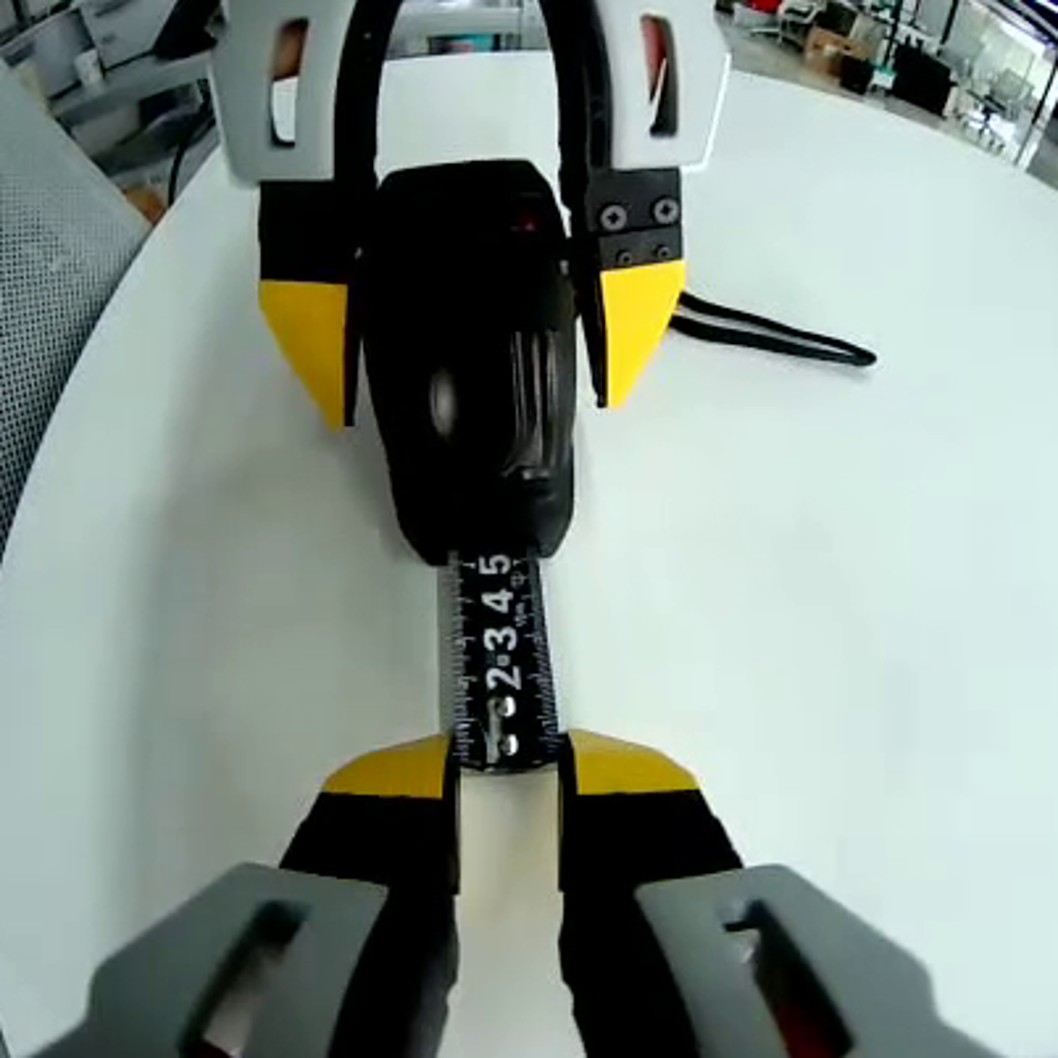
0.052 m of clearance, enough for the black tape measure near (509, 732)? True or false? True.
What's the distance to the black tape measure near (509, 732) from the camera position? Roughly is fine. Approximately 12 cm.
